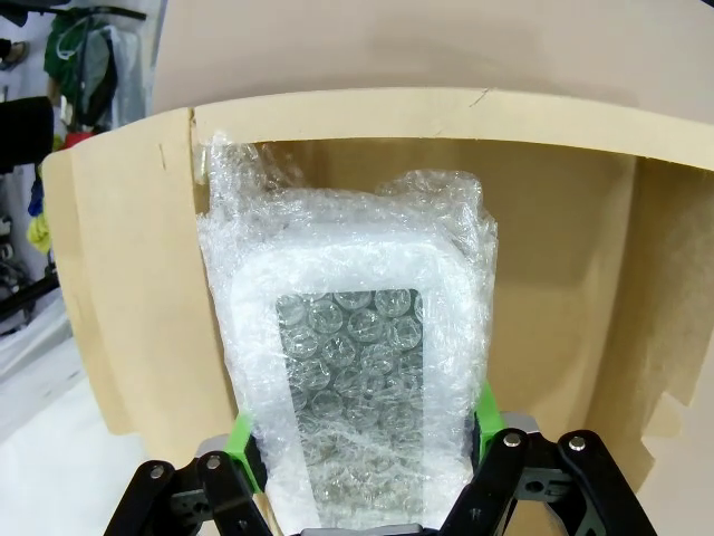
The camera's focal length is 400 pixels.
| the spot at (233, 266) depth (from camera) (centimetres) | 10.2 |
| depth of the bubble-wrapped clock seen at (358, 357) (centimetres) | 10.8 |
| the spot at (522, 400) distance from lens (centimetres) | 22.8 |
| the spot at (628, 86) camera depth (centimetres) | 15.6 |
| the spot at (165, 171) depth estimate (centimetres) | 13.7 |
